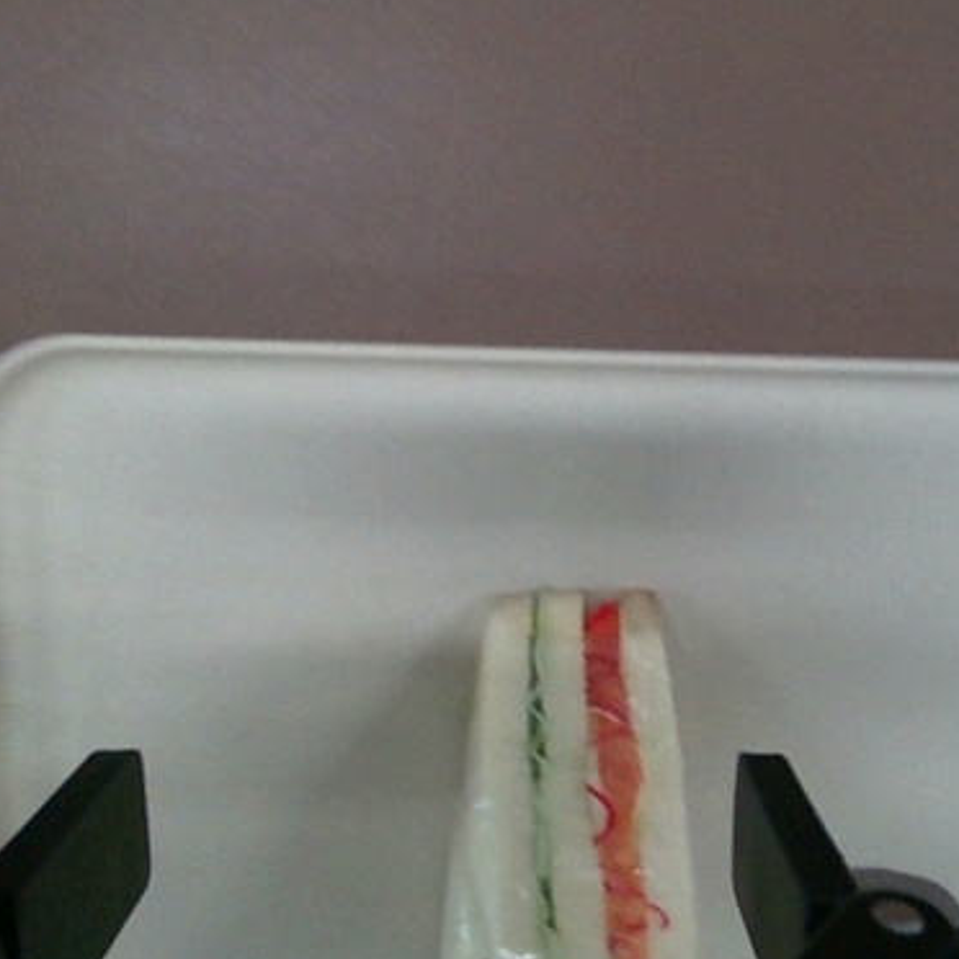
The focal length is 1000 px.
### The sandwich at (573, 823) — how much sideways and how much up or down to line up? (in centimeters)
2.5 right / 5.4 down

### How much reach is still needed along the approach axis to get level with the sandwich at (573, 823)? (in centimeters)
7.6

